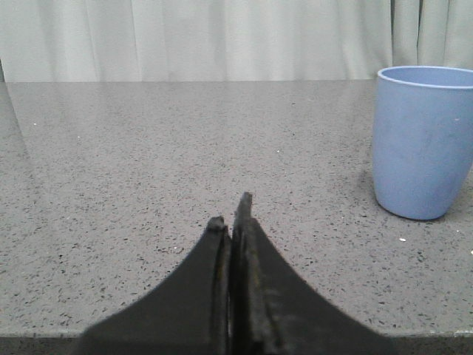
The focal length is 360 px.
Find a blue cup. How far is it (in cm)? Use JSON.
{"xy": [421, 141], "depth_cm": 24.7}
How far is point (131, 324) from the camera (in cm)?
6.0
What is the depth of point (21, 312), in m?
0.202
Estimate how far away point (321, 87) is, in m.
0.702
